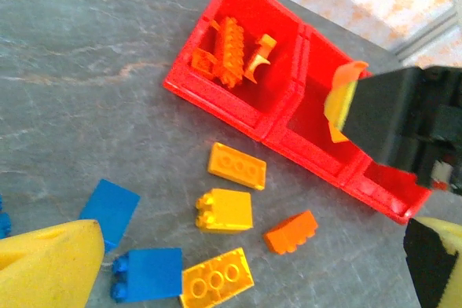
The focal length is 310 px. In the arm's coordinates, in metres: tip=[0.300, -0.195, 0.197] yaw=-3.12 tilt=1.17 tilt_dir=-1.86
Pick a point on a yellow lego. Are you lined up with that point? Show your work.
Yellow lego: pixel (217, 280)
Where the gripper would land if it went straight down: (108, 290)
Error right in the picture ≈ 0.081 m
Error up in the picture ≈ 0.013 m
Picture right, in the arm's axes = (cos(yaw), sin(yaw)) = (cos(-3.12), sin(-3.12)) = (-1.000, -0.022)
Picture up, in the arm's axes = (-sin(yaw), cos(yaw)) = (0.022, -1.000)
Move = error right * picture right + error up * picture up = 0.081 * (-1.000, -0.022) + 0.013 * (0.022, -1.000) = (-0.081, -0.015) m
Target = tip + move = (0.300, -0.195) + (-0.081, -0.015) = (0.219, -0.210) m
Length of the move = sqrt((-0.081)^2 + (-0.015)^2) = 0.082 m
Lined up (within 0.02 m)? 0.082 >= 0.02, so no
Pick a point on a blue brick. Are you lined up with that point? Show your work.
Blue brick: pixel (111, 205)
Where the gripper would land if it went straight down: (108, 290)
Error right in the picture ≈ -0.015 m
Error up in the picture ≈ 0.051 m
Picture right, in the arm's axes = (cos(yaw), sin(yaw)) = (cos(-3.12), sin(-3.12)) = (-1.000, -0.022)
Picture up, in the arm's axes = (-sin(yaw), cos(yaw)) = (0.022, -1.000)
Move = error right * picture right + error up * picture up = -0.015 * (-1.000, -0.022) + 0.051 * (0.022, -1.000) = (0.016, -0.051) m
Target = tip + move = (0.300, -0.195) + (0.016, -0.051) = (0.316, -0.246) m
Length of the move = sqrt(0.016^2 + (-0.051)^2) = 0.053 m
Lined up (within 0.02 m)? 0.053 >= 0.02, so no
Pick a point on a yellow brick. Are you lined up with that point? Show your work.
Yellow brick: pixel (224, 209)
Where the gripper would land if it went straight down: (108, 290)
Error right in the picture ≈ 0.077 m
Error up in the picture ≈ 0.067 m
Picture right, in the arm's axes = (cos(yaw), sin(yaw)) = (cos(-3.12), sin(-3.12)) = (-1.000, -0.022)
Picture up, in the arm's axes = (-sin(yaw), cos(yaw)) = (0.022, -1.000)
Move = error right * picture right + error up * picture up = 0.077 * (-1.000, -0.022) + 0.067 * (0.022, -1.000) = (-0.076, -0.069) m
Target = tip + move = (0.300, -0.195) + (-0.076, -0.069) = (0.224, -0.264) m
Length of the move = sqrt((-0.076)^2 + (-0.069)^2) = 0.103 m
Lined up (within 0.02 m)? 0.103 >= 0.02, so no
